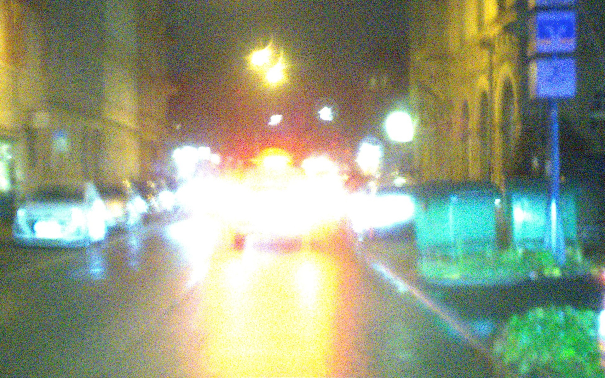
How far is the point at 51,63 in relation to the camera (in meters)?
40.5

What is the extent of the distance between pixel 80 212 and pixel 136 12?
40.4m

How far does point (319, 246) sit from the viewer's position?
76.8ft

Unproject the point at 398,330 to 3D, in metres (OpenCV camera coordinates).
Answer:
(0.99, 1.46, 10.95)

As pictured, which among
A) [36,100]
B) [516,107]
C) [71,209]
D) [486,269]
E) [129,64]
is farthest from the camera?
[129,64]

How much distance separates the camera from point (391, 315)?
1252 cm

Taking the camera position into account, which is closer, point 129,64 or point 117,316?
point 117,316

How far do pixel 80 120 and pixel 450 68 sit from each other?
14.1 metres

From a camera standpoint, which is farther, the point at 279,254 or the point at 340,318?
the point at 279,254

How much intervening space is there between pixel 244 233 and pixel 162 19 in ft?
176

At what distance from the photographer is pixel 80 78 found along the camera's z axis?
46.3 meters

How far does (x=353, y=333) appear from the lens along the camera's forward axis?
1089 centimetres

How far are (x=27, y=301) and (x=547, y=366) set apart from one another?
24.8 feet

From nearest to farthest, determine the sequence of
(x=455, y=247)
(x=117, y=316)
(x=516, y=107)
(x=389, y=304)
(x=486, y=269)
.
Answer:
(x=117, y=316)
(x=389, y=304)
(x=486, y=269)
(x=455, y=247)
(x=516, y=107)

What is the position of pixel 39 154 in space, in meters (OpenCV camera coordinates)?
(-9.75, -1.14, 40.27)

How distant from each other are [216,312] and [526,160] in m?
14.8

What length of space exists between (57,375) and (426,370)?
114 inches

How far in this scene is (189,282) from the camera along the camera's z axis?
1565 cm

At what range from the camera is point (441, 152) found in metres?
41.7

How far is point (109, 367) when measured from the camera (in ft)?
28.6

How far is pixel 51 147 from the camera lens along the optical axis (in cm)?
4047

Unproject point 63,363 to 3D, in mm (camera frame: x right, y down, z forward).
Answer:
(-1953, 1463, 8906)
